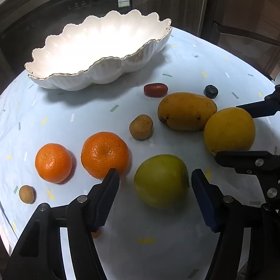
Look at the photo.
**Question:** Can the hand, opened 0.03 m, get around the green apple at x=161, y=181?
**Answer:** No.

**Question:** Along the viewing direction, how far away is the green apple at x=161, y=181, in meters?
**Answer:** ~0.101 m.

**Question:** Is the blueberry at x=210, y=91 farther from the camera than the light blue cloth at x=181, y=233, or is it the other way around?
**Answer:** The blueberry.

